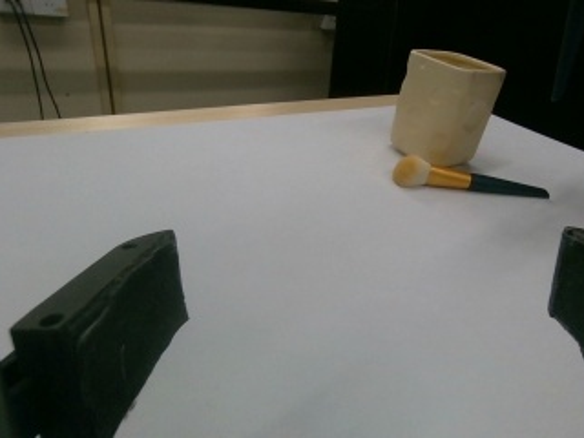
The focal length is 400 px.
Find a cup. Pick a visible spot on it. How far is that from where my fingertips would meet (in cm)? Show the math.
Where the fingertips would meet: at (363, 242), depth ≈ 11.2 cm
Cup: at (451, 86), depth ≈ 37.8 cm
Ahead = object depth - fingertip depth = 37.8 - 11.2 = 26.6 cm
Right of the fingertips ≈ 11.1 cm
Down from the fingertips ≈ -13.3 cm
Straight-line distance = √(ahead² + right² + down²) = √(26.6² + 11.1² + (-13.3)²) = 31.7 cm
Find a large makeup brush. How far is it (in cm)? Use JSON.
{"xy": [417, 174], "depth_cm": 37.8}
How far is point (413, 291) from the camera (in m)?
0.259
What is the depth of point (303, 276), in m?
0.254
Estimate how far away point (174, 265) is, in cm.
8.9
